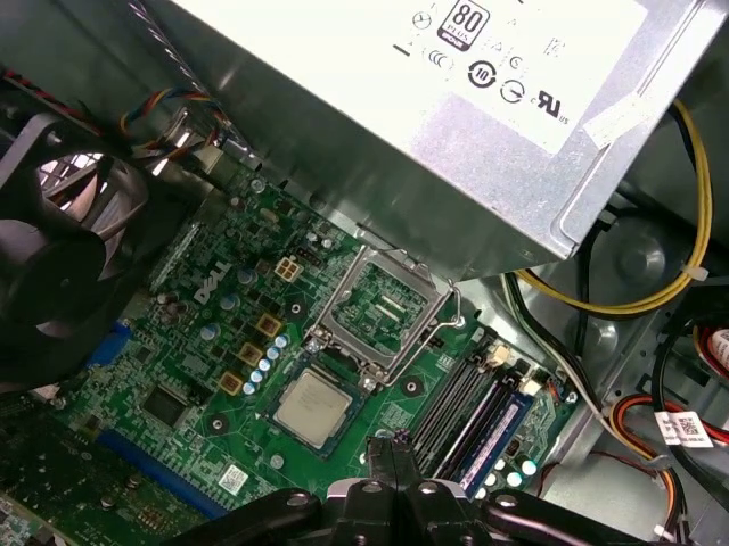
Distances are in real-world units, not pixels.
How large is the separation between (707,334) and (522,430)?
9.8cm

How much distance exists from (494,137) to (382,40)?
0.036m

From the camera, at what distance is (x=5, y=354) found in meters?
0.160

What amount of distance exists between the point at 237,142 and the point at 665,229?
25.2 cm

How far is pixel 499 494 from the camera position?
11.0 cm

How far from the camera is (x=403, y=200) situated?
148mm

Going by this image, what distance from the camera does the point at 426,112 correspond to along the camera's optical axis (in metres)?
0.107

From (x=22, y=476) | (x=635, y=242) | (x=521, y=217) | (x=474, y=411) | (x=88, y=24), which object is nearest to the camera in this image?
(x=521, y=217)

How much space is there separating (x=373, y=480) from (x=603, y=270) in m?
0.205

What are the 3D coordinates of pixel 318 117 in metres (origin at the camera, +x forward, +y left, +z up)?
(0.122, 0.013, 0.044)

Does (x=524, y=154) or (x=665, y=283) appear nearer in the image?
(x=524, y=154)

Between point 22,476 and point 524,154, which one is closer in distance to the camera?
point 524,154

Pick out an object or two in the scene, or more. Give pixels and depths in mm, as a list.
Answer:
- black fan (57, 239): 139 mm
- cpu (314, 406): 238 mm
- green motherboard (195, 377): 245 mm
- grey power supply box (456, 114): 107 mm

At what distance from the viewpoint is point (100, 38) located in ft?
0.480

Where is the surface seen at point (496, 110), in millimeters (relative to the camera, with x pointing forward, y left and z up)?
(106, -31, 40)

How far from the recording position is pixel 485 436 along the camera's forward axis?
228mm

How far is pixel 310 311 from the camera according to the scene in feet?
0.810

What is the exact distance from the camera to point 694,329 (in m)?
0.208
